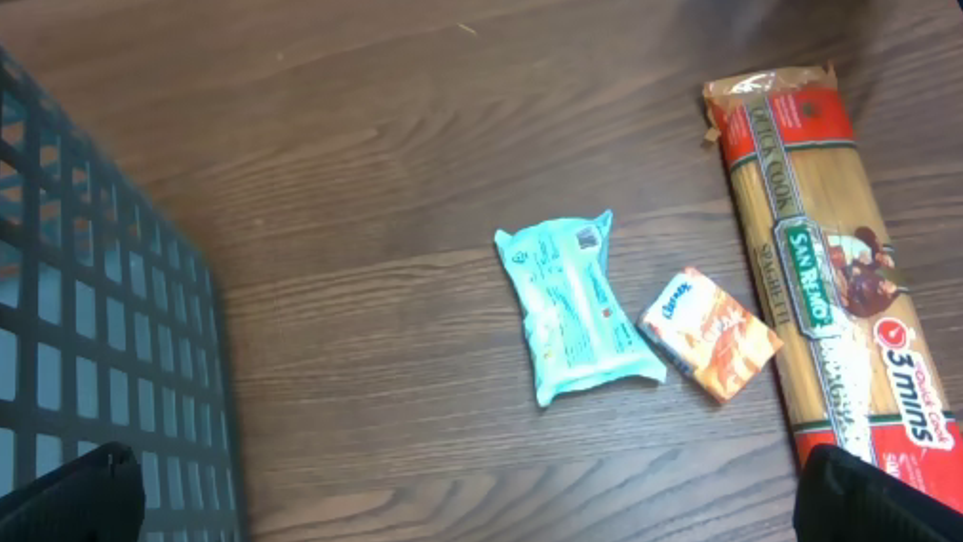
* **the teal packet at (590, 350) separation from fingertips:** 0.308 metres
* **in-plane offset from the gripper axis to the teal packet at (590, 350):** 0.083 metres to the right, 0.152 metres down
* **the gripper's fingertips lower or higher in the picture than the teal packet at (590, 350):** lower
